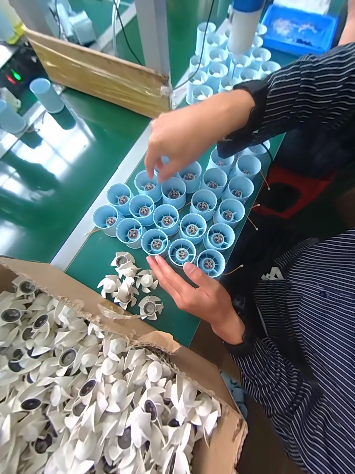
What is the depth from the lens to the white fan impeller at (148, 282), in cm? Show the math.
Edges: (147, 269), (147, 293)
Real size across the view: about 4.8 cm
Size in the image = 293 - 269 = 24 px
Focal length: about 160 px
Depth = focal length * real size / size in the image = 160 * 4.8 / 24 = 32.0 cm
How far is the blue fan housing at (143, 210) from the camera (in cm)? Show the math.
Edges: (143, 194), (143, 226)
Real size across the view: about 6.9 cm
Size in the image = 226 - 194 = 32 px
Depth = focal length * real size / size in the image = 160 * 6.9 / 32 = 34.5 cm
